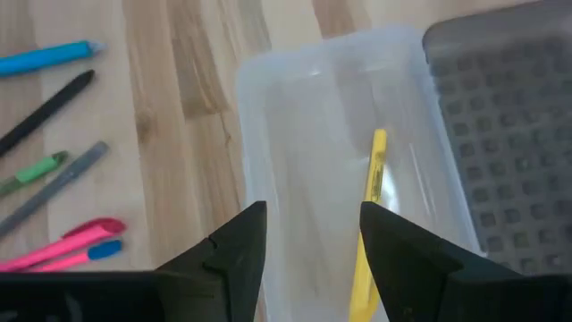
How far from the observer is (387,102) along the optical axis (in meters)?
0.229

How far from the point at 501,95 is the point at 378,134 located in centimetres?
10.1

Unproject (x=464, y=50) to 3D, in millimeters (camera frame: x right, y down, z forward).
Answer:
(142, -89, 229)

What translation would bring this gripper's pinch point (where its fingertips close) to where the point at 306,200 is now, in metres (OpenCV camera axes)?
(0.004, 0.011, 0.113)

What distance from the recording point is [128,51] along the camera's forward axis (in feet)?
0.878

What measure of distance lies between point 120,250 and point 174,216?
0.172ft

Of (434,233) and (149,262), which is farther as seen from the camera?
(149,262)

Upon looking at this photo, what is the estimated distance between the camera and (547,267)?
19.4cm

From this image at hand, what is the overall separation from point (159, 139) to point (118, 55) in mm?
97

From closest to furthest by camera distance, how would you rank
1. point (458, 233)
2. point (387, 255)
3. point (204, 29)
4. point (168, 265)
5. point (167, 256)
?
point (168, 265) < point (387, 255) < point (458, 233) < point (167, 256) < point (204, 29)

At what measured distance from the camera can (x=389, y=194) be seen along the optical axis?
0.216m

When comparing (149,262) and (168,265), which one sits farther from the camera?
(149,262)

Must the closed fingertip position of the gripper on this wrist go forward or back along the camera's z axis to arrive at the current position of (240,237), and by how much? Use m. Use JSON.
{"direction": "back", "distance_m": 0.034}

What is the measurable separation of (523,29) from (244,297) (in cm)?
28.8

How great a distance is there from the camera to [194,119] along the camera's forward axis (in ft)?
0.810

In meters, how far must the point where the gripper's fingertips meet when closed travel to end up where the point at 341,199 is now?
0.115

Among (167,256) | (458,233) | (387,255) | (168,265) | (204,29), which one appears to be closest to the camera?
(168,265)

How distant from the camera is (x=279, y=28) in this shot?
0.255m

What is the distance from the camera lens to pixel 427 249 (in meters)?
0.068

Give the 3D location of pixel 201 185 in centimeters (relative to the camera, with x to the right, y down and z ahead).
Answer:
(-6.9, 1.9, 23.5)

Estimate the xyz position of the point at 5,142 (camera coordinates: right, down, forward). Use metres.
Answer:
(-0.253, -0.018, 0.258)

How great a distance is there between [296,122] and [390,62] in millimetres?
91

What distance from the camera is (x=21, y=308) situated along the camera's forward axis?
3.6 centimetres

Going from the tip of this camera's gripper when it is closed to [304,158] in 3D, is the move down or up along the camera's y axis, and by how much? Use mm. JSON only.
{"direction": "up", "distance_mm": 22}

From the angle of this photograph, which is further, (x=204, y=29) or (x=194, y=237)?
(x=204, y=29)

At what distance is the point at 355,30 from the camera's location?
9.72 inches

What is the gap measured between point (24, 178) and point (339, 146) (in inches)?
10.49
